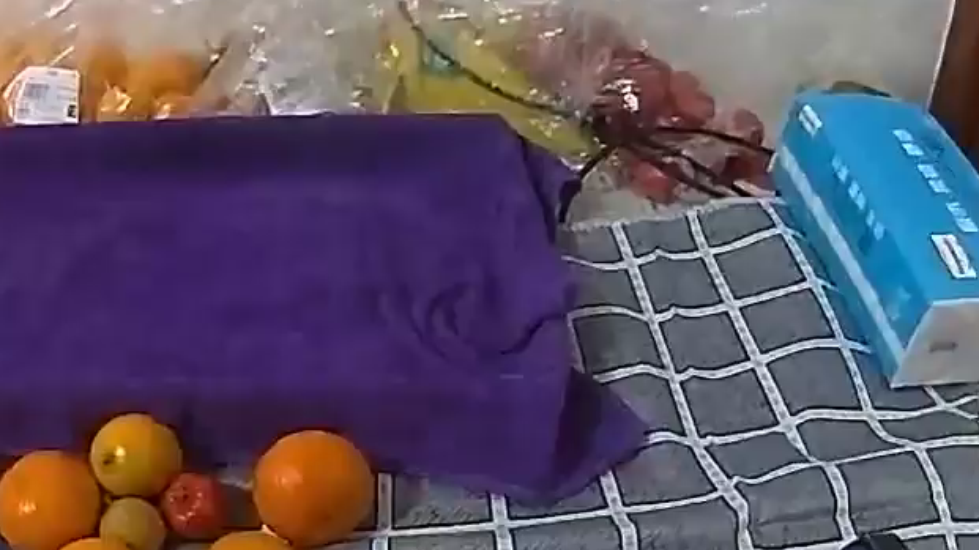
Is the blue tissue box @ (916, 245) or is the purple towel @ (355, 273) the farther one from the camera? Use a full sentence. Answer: Between the blue tissue box @ (916, 245) and the purple towel @ (355, 273), the more distant from the lens is the purple towel.
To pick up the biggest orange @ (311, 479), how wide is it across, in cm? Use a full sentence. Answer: A gripper closing on the biggest orange @ (311, 479) needs an opening of about 4.1 centimetres.
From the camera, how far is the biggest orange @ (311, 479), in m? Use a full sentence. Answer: Along the camera's viewing axis, the biggest orange @ (311, 479) is 0.322 metres out.
